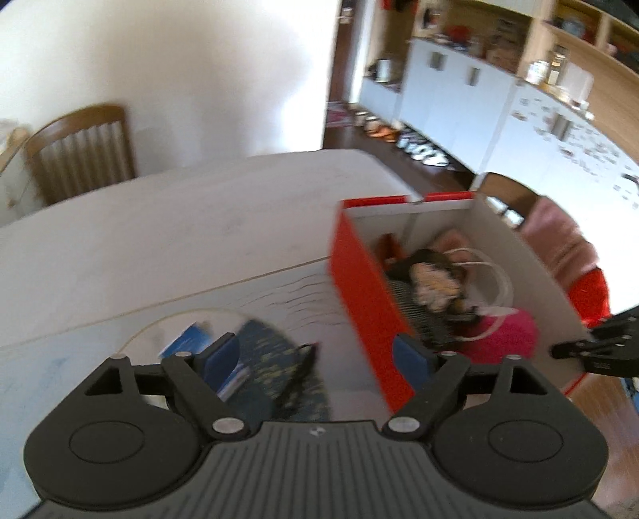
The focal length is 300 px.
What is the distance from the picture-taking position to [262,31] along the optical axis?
858 millimetres

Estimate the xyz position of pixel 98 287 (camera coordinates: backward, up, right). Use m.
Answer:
(-0.317, -0.028, -0.290)

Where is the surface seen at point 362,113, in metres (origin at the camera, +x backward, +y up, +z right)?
(-2.552, 1.450, 0.425)

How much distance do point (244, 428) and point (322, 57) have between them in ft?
4.398

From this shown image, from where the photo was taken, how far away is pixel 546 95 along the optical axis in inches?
44.73

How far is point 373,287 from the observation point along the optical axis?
251 mm

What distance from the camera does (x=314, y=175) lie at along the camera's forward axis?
524mm

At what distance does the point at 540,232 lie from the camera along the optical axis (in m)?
0.558

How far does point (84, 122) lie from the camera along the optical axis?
27.95 inches

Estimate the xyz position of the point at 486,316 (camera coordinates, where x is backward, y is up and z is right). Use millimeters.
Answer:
(-258, -49, 165)

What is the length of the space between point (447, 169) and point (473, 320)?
7.512ft

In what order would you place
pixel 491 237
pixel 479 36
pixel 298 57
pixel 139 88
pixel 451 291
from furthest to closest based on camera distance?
pixel 479 36 → pixel 298 57 → pixel 139 88 → pixel 491 237 → pixel 451 291

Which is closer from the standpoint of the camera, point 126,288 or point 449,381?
point 449,381

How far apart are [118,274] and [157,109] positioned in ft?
2.935

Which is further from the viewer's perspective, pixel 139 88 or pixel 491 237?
pixel 139 88

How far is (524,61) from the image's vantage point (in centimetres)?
116.8

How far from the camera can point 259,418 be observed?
251 millimetres

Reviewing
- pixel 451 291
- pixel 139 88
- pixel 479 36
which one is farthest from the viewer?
pixel 479 36

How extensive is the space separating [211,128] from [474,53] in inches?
81.03

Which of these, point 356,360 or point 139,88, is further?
point 139,88

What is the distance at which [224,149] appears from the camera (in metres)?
1.176

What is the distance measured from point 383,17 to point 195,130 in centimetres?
239.8

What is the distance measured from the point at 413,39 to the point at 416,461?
2.702m
